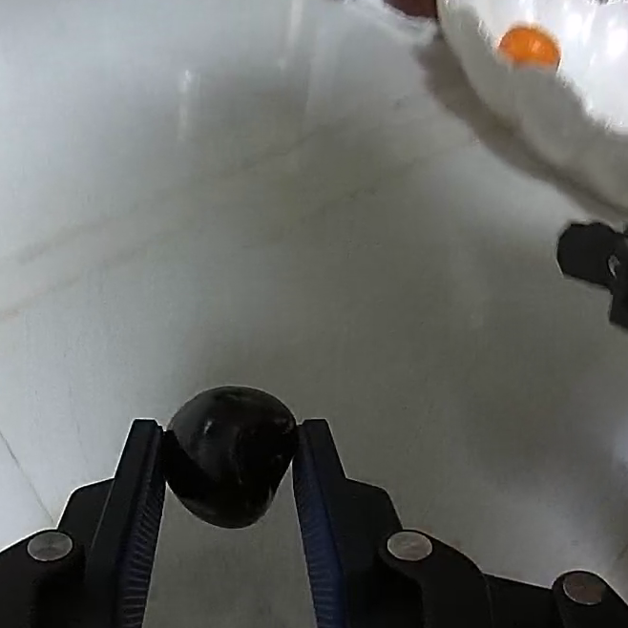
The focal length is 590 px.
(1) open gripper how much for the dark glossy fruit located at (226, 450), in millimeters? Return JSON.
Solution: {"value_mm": 25}
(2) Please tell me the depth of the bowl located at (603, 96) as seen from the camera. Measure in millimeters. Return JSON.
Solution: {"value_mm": 360}
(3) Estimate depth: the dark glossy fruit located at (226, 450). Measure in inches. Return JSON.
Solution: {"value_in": 4.3}
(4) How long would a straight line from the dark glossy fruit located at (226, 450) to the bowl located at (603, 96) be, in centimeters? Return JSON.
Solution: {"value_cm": 41.7}
